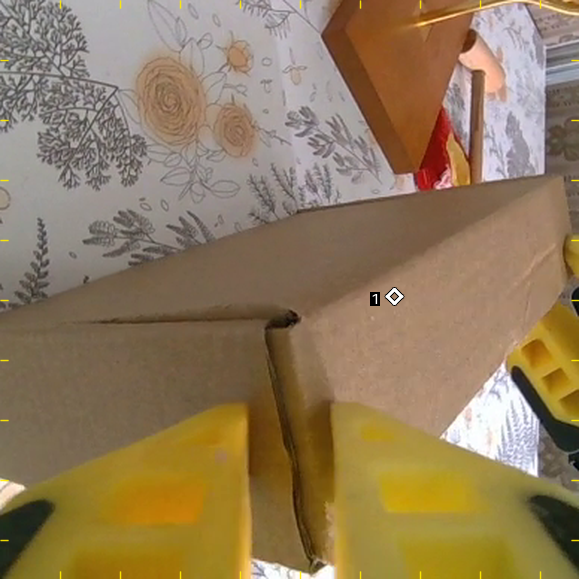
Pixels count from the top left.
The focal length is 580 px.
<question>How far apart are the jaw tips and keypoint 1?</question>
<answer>3.4cm.</answer>
